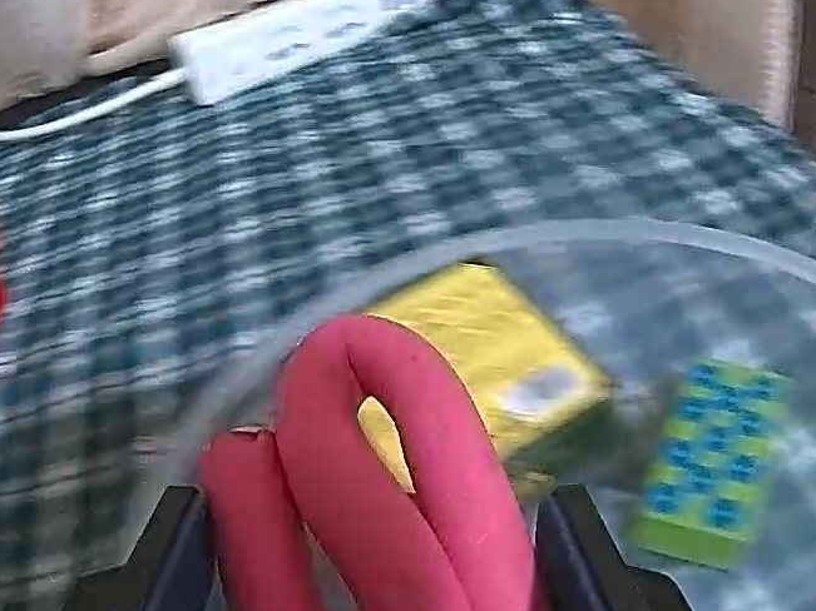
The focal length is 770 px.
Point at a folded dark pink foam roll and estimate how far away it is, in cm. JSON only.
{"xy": [379, 550], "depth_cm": 10.0}
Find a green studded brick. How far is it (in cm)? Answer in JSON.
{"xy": [710, 462], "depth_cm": 18.6}
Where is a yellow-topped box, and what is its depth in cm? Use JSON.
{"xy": [490, 362], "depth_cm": 20.2}
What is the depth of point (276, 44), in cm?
47.5
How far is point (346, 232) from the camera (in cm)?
32.6
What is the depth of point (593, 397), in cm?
19.0
